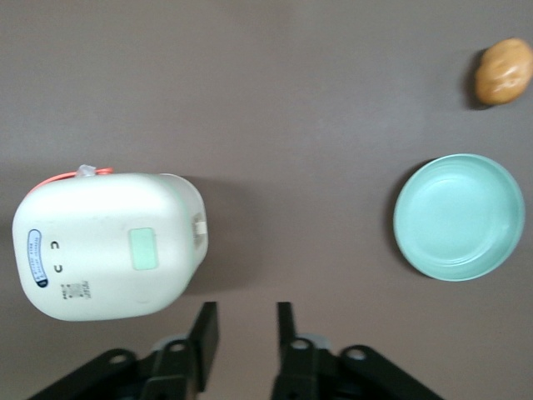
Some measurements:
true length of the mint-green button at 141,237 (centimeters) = 4
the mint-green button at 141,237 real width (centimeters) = 3
